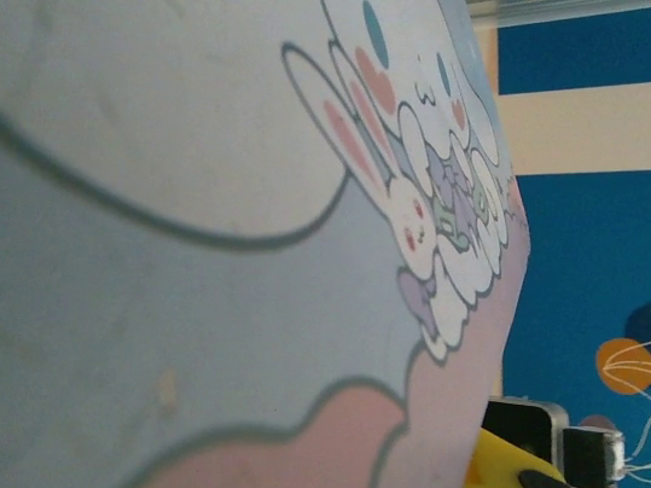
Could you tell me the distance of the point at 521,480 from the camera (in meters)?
0.06

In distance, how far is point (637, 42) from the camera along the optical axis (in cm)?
57.5

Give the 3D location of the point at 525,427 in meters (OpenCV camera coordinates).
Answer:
(0.087, 0.079, 0.202)

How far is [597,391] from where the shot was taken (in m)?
0.53

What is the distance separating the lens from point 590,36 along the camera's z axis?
59.4 centimetres

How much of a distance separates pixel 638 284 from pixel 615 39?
0.31 meters

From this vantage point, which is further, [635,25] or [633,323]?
[635,25]

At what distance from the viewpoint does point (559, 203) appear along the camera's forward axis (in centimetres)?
57.3

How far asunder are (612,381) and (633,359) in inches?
1.32

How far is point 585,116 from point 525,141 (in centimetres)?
7.6

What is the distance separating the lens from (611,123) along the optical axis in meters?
0.57

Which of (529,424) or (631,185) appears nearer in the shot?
(529,424)

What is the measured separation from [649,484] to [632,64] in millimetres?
490

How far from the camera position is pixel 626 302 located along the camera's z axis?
532 millimetres

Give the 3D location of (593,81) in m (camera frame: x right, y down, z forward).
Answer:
(0.339, -0.206, 0.585)

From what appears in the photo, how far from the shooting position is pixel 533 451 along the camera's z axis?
19.8 centimetres

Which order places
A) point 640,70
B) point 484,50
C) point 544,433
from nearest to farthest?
1. point 544,433
2. point 640,70
3. point 484,50
